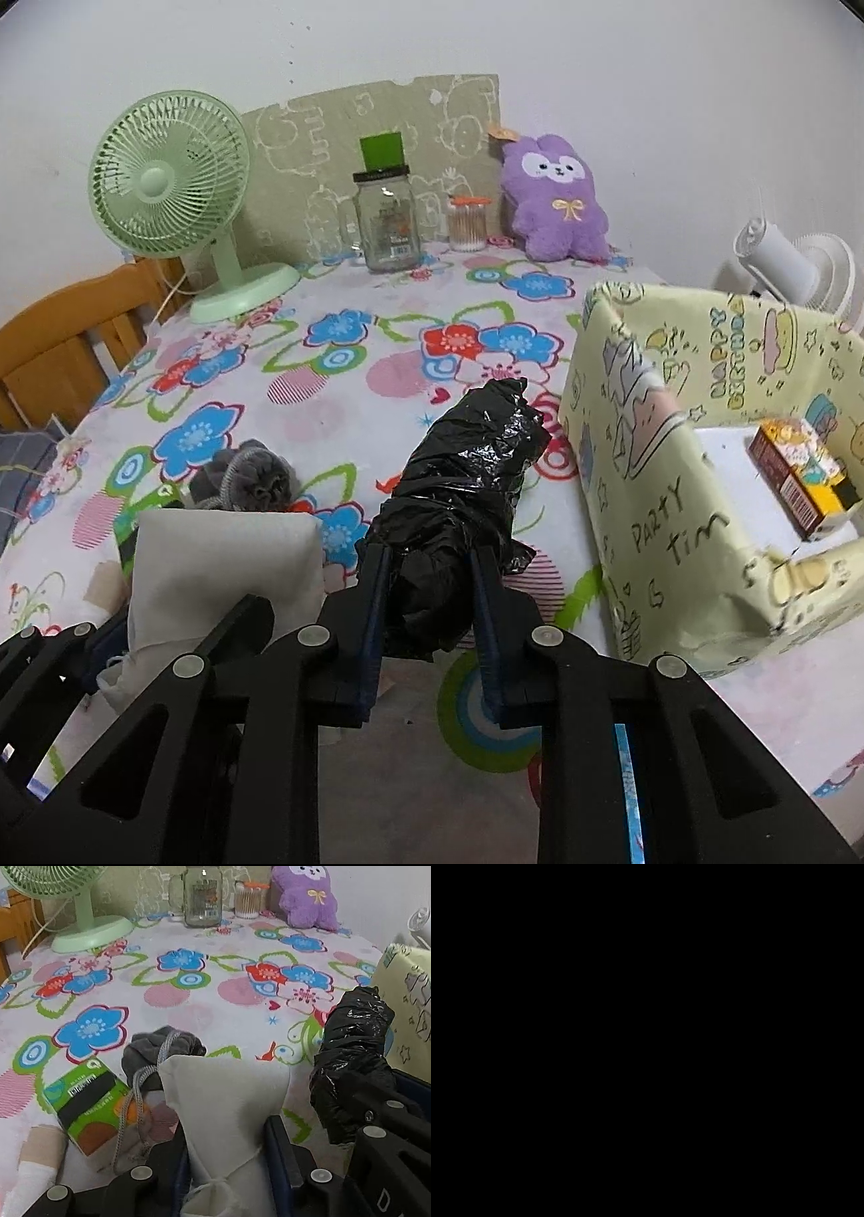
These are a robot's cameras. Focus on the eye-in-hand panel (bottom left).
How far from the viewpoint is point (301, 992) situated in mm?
329

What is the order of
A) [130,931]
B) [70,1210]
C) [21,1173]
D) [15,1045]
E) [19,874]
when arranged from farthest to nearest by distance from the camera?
1. [130,931]
2. [19,874]
3. [15,1045]
4. [21,1173]
5. [70,1210]

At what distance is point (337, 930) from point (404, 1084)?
1.766 ft

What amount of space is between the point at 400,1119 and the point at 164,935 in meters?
0.498

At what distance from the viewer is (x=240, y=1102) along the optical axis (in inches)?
4.03

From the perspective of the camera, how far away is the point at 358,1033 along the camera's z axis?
6.07 inches

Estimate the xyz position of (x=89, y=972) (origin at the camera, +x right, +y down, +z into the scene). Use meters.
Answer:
(-0.188, -0.102, 0.380)

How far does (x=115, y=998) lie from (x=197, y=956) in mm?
146

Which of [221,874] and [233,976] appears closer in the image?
[233,976]

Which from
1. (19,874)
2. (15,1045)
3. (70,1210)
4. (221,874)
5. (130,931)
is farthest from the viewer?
(130,931)

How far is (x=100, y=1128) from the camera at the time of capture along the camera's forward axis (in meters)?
0.158

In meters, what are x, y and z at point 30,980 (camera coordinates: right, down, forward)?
(-0.300, -0.099, 0.376)

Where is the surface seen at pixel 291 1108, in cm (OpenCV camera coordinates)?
(5.6, 4.9, 19.9)

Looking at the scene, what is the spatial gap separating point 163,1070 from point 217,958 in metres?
0.319

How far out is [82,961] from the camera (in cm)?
41.4

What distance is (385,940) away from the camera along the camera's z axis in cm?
74.5

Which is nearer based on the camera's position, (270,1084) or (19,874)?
(270,1084)

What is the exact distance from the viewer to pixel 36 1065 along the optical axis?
233 mm

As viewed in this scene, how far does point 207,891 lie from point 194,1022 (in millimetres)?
326

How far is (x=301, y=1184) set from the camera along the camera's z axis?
0.068 metres

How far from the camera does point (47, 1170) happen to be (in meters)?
0.142

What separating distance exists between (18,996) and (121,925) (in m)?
0.253

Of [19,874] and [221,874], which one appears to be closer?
[19,874]
